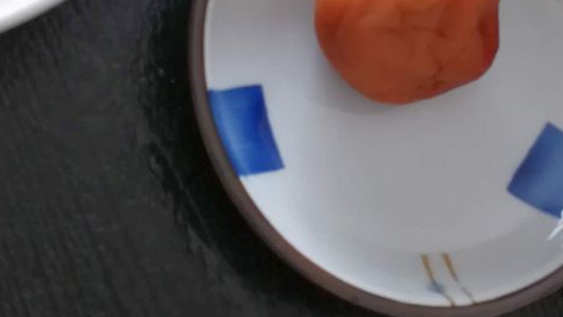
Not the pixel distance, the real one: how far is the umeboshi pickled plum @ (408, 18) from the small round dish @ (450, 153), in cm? 3.3
